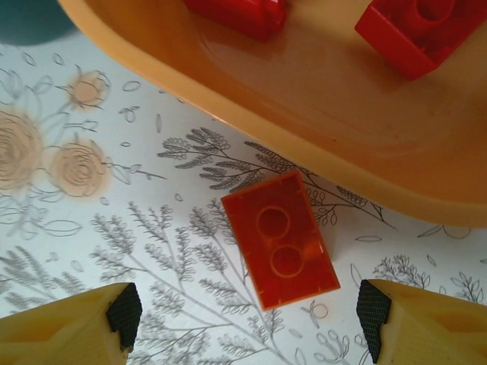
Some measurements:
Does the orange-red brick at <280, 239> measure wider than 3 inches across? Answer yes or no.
no
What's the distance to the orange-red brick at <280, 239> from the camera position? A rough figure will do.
11 centimetres
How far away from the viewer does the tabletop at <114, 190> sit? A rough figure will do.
14 centimetres
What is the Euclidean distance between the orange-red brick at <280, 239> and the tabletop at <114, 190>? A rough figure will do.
8 centimetres
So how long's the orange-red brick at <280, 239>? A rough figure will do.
5 centimetres
